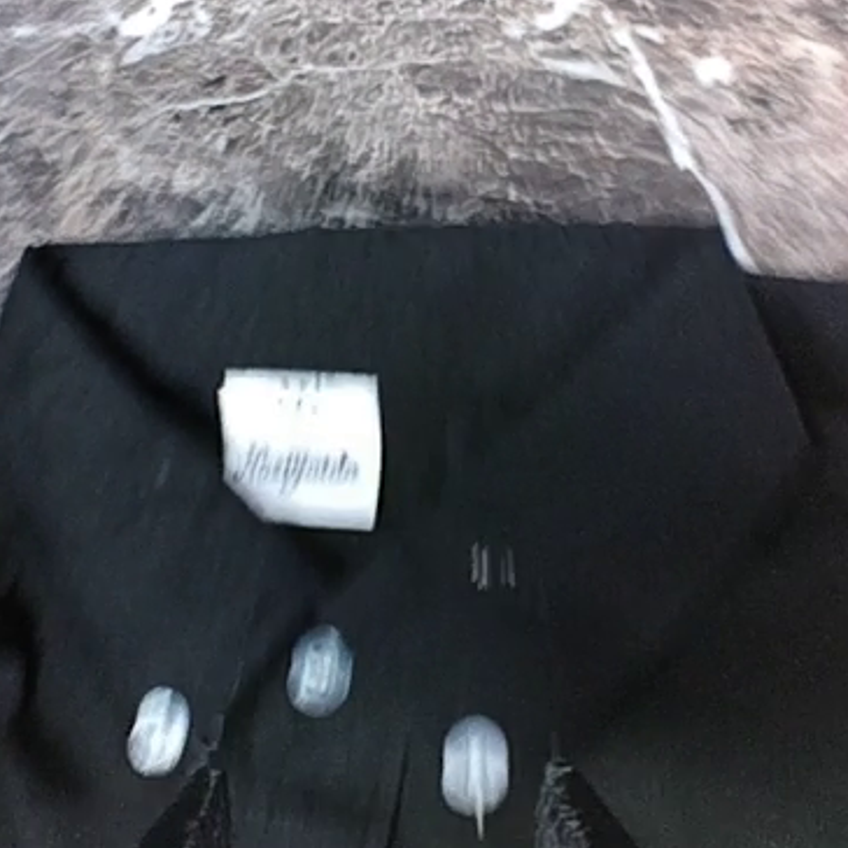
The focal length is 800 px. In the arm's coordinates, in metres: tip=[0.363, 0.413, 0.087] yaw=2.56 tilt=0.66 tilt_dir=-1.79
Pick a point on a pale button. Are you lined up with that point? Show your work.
Pale button: at (322, 658)
Spot straight below the gripper: (462, 713)
Gap right in the picture: about -0.028 m
Gap up in the picture: about 0.010 m
Picture right, in the arm's axes = (cos(yaw), sin(yaw)) = (cos(2.56), sin(2.56)) = (-0.836, 0.549)
Picture up, in the arm's axes = (-sin(yaw), cos(yaw)) = (-0.549, -0.836)
Move = gap right * picture right + gap up * picture up = -0.028 * (-0.836, 0.549) + 0.010 * (-0.549, -0.836) = (0.018, -0.024) m
New position = tip + move = (0.363, 0.413) + (0.018, -0.024) = (0.381, 0.389) m
Length of the move = sqrt(0.018^2 + (-0.024)^2) = 0.030 m
Lined up (within 0.02 m)? 0.030 >= 0.02, so no
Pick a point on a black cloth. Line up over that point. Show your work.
Black cloth: at (753, 506)
Spot straight below the gripper: (462, 713)
Gap right in the picture: about 0.056 m
Gap up in the picture: about 0.038 m
Picture right, in the arm's axes = (cos(yaw), sin(yaw)) = (cos(2.56), sin(2.56)) = (-0.836, 0.549)
Picture up, in the arm's axes = (-sin(yaw), cos(yaw)) = (-0.549, -0.836)
Move = gap right * picture right + gap up * picture up = 0.056 * (-0.836, 0.549) + 0.038 * (-0.549, -0.836) = (-0.068, -0.001) m
New position = tip + move = (0.363, 0.413) + (-0.068, -0.001) = (0.295, 0.412) m
Length of the move = sqrt((-0.068)^2 + (-0.001)^2) = 0.068 m
Lined up before moving (within 0.02 m)? 0.068 >= 0.02, so no
